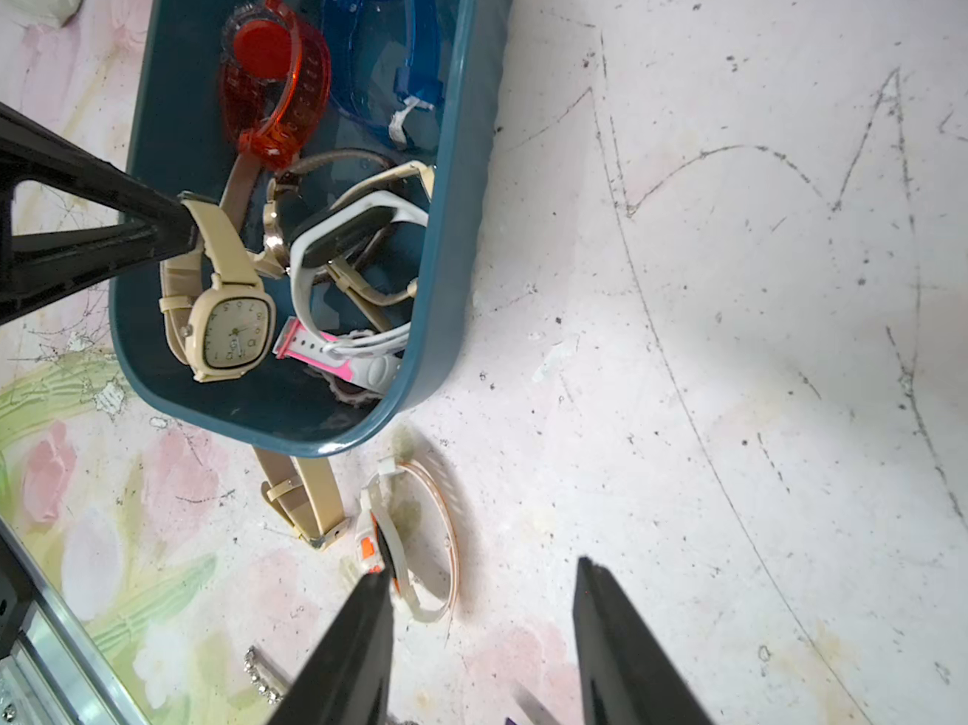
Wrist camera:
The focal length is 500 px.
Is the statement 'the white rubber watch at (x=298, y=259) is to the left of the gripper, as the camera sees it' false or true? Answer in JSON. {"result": "true"}
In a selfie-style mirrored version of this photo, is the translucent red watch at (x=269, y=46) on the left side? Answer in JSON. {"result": "no"}
